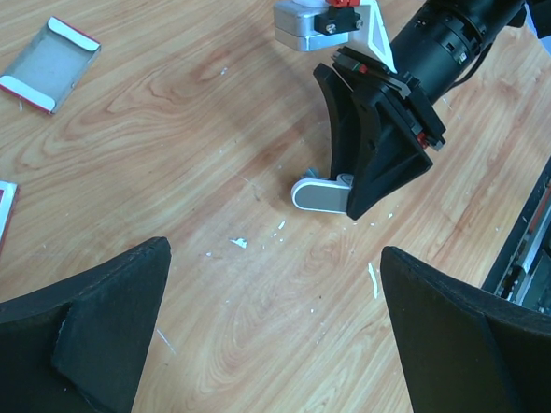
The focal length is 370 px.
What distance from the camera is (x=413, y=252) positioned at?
1.246 feet

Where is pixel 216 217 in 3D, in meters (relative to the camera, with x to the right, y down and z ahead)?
(-0.049, 0.009, 0.302)

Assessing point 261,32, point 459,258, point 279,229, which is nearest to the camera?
point 279,229

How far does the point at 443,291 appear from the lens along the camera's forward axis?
94 millimetres

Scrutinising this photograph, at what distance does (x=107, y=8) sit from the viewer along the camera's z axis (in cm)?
30.5

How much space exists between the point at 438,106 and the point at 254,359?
36.9cm

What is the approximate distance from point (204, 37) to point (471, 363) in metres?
0.340

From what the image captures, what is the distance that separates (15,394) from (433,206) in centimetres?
41.1

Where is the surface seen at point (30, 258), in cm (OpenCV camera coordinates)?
(-16.4, 3.5, 24.2)

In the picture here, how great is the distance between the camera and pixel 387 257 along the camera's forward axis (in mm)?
140

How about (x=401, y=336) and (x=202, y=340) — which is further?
(x=202, y=340)

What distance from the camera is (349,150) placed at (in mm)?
317

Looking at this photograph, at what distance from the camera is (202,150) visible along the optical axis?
1.020 feet

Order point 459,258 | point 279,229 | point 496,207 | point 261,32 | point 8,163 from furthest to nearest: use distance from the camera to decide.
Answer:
point 496,207 → point 459,258 → point 261,32 → point 279,229 → point 8,163

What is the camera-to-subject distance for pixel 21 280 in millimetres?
237

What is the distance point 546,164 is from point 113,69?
57.6cm

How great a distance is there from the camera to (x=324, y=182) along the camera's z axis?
0.996ft

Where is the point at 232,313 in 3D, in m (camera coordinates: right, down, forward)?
(-0.034, 0.085, 0.289)

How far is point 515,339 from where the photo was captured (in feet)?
0.211

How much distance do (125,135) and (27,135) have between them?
6.6 centimetres

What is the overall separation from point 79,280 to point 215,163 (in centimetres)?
22.3

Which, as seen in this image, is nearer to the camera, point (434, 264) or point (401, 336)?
point (401, 336)

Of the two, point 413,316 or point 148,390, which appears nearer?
point 413,316
